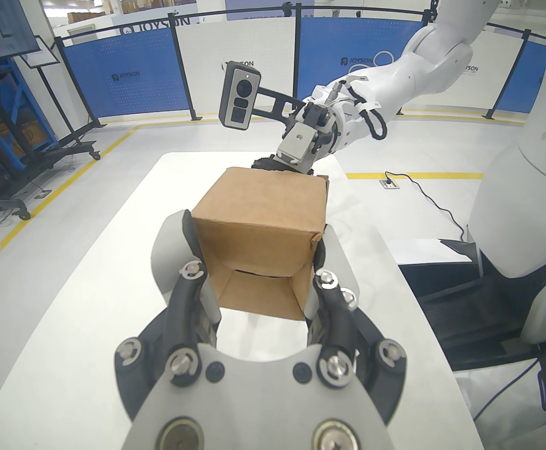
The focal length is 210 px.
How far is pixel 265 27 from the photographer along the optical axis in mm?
2210

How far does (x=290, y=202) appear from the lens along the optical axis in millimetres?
120

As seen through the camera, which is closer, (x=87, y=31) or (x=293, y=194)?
(x=293, y=194)

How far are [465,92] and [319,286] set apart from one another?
4.37 meters

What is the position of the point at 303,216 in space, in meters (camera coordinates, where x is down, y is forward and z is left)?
(-0.006, 0.108, -0.022)

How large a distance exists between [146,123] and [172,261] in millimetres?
3642

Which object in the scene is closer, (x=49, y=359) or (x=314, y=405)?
(x=314, y=405)

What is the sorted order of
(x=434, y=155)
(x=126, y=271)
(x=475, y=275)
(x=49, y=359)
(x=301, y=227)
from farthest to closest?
1. (x=434, y=155)
2. (x=475, y=275)
3. (x=126, y=271)
4. (x=49, y=359)
5. (x=301, y=227)

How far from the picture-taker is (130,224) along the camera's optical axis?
0.45 m

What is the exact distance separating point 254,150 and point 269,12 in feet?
5.43

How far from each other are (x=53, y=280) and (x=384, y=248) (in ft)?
5.12

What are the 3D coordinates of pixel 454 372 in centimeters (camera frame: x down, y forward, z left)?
(32.7, 42.1, -44.0)

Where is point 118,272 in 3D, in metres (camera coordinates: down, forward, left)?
(0.078, 0.359, 0.257)

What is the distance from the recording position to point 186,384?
53 millimetres

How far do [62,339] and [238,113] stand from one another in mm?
397

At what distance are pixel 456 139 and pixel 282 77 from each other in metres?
2.23

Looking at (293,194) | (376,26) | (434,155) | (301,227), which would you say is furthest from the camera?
(376,26)

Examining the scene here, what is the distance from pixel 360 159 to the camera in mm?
1921

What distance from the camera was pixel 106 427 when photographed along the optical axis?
0.667 ft

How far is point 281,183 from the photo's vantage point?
140 millimetres

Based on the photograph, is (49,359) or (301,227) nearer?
(301,227)

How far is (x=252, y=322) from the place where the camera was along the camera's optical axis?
0.30 m

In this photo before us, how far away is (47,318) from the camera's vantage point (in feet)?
0.95
